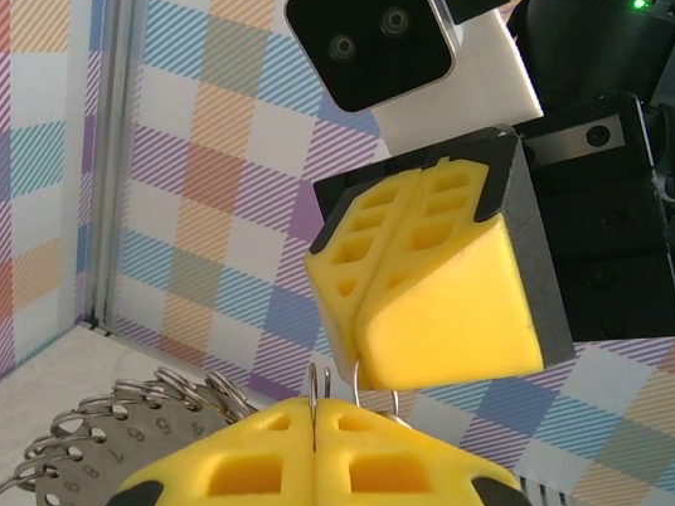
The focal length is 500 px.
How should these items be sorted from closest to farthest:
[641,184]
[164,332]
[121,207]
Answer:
[641,184] → [121,207] → [164,332]

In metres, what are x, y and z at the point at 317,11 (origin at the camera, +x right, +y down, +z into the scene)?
(-0.006, -0.071, 0.143)

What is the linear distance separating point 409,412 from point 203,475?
0.769 metres

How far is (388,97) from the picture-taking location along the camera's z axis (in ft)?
0.505

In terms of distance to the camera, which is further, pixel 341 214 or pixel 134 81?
pixel 134 81

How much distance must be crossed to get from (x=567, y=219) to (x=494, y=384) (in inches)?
25.44

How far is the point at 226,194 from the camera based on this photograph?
72.7 centimetres

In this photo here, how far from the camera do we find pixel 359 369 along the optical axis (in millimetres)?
95

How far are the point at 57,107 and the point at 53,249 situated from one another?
21.2 centimetres

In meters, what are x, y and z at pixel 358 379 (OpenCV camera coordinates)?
(0.004, 0.024, 0.096)

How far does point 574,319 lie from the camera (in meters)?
0.146

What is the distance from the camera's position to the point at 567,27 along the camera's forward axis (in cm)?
19.3

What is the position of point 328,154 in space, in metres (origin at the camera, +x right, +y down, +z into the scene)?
(-0.013, -0.134, 0.668)

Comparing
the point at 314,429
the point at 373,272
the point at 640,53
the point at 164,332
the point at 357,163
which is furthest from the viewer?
the point at 164,332

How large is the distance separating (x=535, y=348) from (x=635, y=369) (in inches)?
27.35

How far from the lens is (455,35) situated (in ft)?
0.470

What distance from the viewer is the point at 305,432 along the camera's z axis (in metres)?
0.077

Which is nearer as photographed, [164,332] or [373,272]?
[373,272]

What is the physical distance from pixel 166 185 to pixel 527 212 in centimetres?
70.5

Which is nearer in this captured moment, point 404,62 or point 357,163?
point 404,62

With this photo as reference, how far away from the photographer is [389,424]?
0.080m

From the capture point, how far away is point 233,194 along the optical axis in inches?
28.51

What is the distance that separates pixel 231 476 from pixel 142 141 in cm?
73.7
